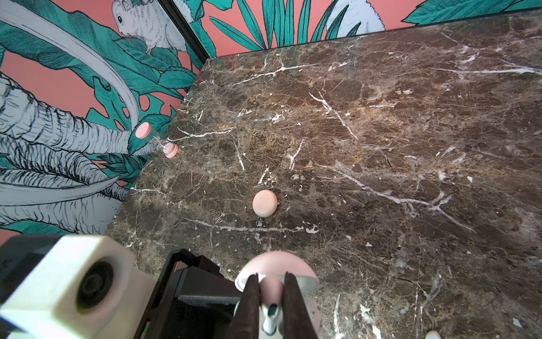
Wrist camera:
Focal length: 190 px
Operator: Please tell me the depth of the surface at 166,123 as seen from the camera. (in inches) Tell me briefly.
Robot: The camera is separated from the surface at 166,123 by 26.9 inches.
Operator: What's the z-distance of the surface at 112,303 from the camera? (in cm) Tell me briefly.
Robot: From where the picture was taken, the surface at 112,303 is about 9.0 centimetres away.
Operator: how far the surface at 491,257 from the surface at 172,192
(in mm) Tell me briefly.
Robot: The estimated distance from the surface at 172,192 to the surface at 491,257 is 585 millimetres.
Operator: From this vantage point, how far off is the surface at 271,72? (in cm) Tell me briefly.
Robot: The z-distance from the camera to the surface at 271,72 is 53.9 centimetres.
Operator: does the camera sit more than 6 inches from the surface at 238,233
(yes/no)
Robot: Yes
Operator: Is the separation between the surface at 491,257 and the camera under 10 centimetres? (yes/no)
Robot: No
